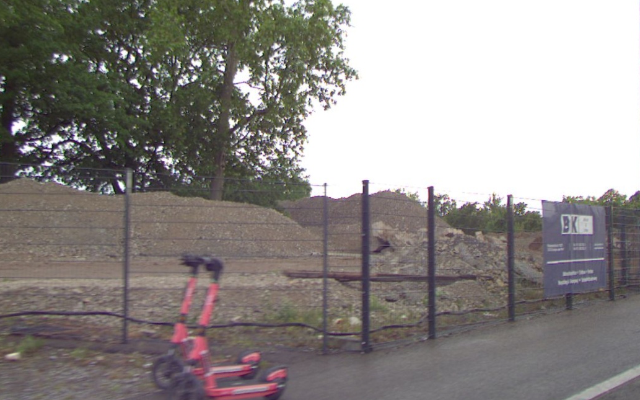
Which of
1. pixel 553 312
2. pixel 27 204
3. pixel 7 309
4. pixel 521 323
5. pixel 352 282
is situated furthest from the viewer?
pixel 27 204

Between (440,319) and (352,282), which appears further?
(352,282)

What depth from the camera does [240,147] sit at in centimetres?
3797

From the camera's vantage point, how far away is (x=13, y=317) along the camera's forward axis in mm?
8124

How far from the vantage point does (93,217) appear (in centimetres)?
2307

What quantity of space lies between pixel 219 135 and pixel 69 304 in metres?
27.6

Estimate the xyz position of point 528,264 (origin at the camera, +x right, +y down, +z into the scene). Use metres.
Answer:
(5.06, 1.53, 15.40)

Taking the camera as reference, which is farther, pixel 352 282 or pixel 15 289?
pixel 352 282

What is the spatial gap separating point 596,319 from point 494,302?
2187 mm

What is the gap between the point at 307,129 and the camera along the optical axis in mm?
37895

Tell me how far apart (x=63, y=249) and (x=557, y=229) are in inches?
629

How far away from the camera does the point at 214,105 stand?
37128mm

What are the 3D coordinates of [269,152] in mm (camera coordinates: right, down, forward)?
(-3400, -3008, 40518)

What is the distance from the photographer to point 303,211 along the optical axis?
48606 mm

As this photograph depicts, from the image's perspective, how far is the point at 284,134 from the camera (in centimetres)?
3897

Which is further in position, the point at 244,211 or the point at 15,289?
the point at 244,211

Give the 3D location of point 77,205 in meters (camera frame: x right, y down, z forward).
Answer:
(-9.40, 0.20, 23.22)

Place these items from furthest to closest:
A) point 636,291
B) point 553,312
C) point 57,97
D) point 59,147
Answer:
point 59,147, point 57,97, point 636,291, point 553,312

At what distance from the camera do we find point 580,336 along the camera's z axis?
879cm

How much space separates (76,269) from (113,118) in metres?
18.9

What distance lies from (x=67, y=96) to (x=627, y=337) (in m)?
28.2

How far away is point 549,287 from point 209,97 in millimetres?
25287

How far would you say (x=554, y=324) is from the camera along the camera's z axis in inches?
391
